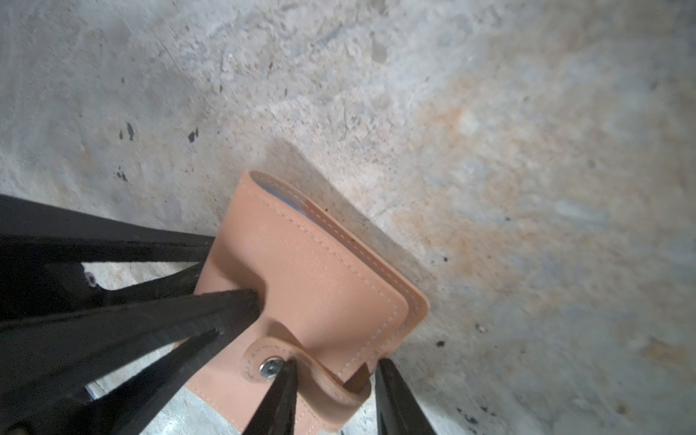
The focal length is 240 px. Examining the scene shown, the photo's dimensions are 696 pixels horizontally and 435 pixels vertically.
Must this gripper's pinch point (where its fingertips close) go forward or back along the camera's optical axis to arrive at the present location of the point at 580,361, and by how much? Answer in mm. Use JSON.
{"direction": "back", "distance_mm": 22}

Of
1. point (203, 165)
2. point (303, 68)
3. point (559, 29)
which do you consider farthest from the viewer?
point (203, 165)

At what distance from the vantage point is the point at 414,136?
79 millimetres

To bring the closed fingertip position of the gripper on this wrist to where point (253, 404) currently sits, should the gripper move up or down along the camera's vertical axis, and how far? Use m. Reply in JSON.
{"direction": "down", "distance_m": 0.024}

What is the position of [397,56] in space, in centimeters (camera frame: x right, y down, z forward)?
(1.9, -5.2, 7.6)

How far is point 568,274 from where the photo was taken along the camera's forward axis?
7.0 cm

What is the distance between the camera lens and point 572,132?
64 millimetres

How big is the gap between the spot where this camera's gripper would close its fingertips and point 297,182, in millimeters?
72

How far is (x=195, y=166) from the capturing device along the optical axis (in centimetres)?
11.8

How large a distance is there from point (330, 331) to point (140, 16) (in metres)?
0.157

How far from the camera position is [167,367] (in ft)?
0.278

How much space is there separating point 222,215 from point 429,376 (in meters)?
0.110

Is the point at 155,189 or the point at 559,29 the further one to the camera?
the point at 155,189

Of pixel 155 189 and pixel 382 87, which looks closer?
pixel 382 87

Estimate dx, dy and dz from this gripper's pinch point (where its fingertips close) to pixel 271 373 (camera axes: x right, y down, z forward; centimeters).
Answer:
(-2.5, 0.2, 0.5)

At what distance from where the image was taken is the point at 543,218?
0.070m

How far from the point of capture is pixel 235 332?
9.3 centimetres

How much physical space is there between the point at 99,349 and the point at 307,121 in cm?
8.7

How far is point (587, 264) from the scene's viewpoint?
68 millimetres

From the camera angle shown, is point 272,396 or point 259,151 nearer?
point 272,396

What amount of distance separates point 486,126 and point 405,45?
0.111 ft

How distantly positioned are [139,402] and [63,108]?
0.584 feet

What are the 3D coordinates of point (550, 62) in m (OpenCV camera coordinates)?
(0.055, -0.042, 0.063)

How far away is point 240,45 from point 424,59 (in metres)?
0.071

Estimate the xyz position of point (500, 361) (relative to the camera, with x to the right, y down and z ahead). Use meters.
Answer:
(0.055, 0.039, 0.081)

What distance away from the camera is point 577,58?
0.200 feet

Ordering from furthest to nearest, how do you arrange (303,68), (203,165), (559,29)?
(203,165)
(303,68)
(559,29)
